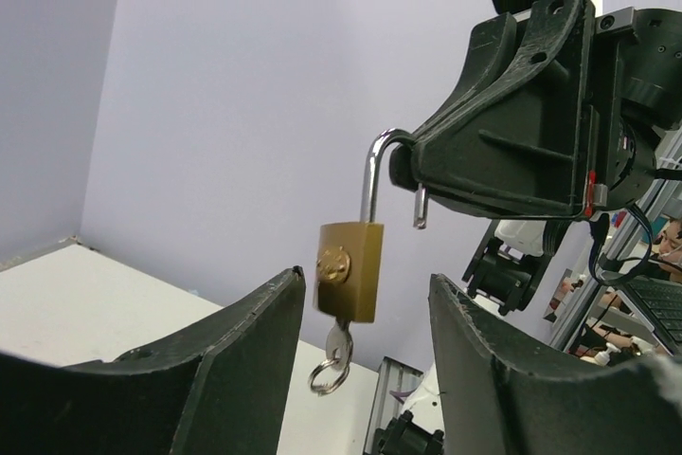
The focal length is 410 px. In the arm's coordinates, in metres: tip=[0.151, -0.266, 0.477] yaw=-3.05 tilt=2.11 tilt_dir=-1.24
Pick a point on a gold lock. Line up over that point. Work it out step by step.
Gold lock: at (349, 258)
Spot straight below the gripper: (364, 279)
Gap right in the image ≈ -0.010 m
Gap up in the image ≈ -0.017 m (as if seen from straight overhead; perspective puts the point's pixel above the landing spot)
Image right, in the arm's axes = (cos(yaw), sin(yaw)) = (cos(-3.05), sin(-3.05)) = (-0.996, -0.091)
Image up, in the arm's axes = (-sin(yaw), cos(yaw)) = (0.091, -0.996)
Move = gap right × image right + gap up × image up = -0.010 × (-0.996, -0.091) + (-0.017) × (0.091, -0.996) = (0.008, 0.018) m
Target = tip + move = (0.151, -0.266) + (0.008, 0.018) = (0.159, -0.248) m
Length of the move = √(0.008² + 0.018²) = 0.01970 m
Already lined up (within 0.02 m)? 0.01970 < 0.02, so yes
